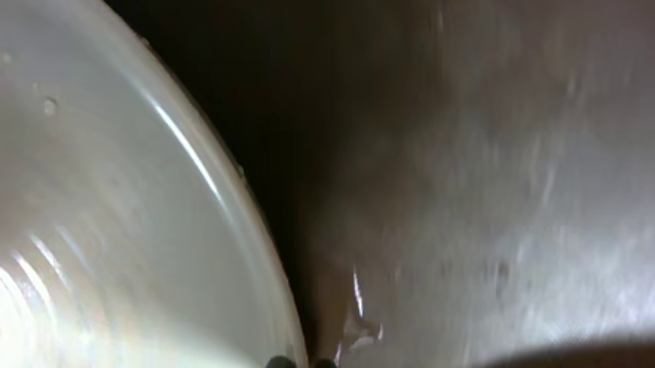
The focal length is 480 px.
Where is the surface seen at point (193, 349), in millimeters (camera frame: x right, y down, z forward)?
(-30, 37, 105)

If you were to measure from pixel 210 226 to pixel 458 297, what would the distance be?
0.051 metres

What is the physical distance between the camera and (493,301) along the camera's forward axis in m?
0.093

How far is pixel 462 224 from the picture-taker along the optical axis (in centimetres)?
8.9

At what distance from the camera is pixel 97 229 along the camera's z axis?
0.099 metres

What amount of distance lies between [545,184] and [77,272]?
97mm

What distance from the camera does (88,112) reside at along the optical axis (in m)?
0.091

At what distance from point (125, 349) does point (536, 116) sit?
0.326 feet

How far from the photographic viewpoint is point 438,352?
9.9cm

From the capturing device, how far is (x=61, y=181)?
9.7cm

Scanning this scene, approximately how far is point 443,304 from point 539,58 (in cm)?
4.8

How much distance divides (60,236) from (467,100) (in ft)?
0.285

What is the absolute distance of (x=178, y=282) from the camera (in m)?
0.100

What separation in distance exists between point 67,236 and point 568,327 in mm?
103

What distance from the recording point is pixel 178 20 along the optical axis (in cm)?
8.3

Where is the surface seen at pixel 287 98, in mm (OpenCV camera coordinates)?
(-7, -15, 85)

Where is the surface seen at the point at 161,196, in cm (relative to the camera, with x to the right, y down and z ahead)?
(-3.3, 0.3, 9.4)

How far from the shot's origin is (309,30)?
81mm
